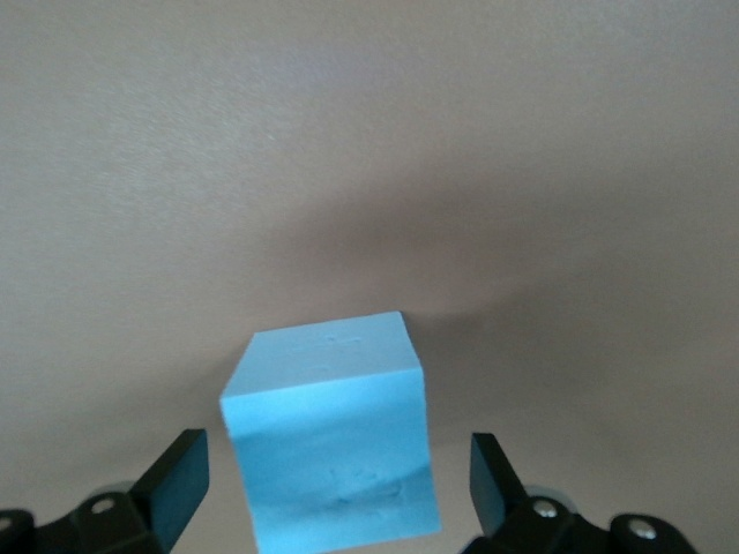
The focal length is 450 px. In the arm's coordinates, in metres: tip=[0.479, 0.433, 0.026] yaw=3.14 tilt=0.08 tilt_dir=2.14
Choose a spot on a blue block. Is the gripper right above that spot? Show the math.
Blue block: at (331, 436)
Going straight down, the gripper lands at: (343, 441)
Error right in the image ≈ -0.003 m
Error up in the image ≈ 0.018 m
Image right, in the arm's axes = (cos(yaw), sin(yaw)) = (cos(3.14), sin(3.14)) = (-1.000, 0.002)
Image up, in the arm's axes = (-sin(yaw), cos(yaw)) = (-0.002, -1.000)
Move = error right × image right + error up × image up = -0.003 × (-1.000, 0.002) + 0.018 × (-0.002, -1.000) = (0.003, -0.018) m
Goal = tip + move = (0.479, 0.433) + (0.003, -0.018) = (0.482, 0.415) m
Distance to move = √(0.003² + (-0.018)²) = 0.018 m
Lined up (within 0.02 m)? 0.018 < 0.02, so yes
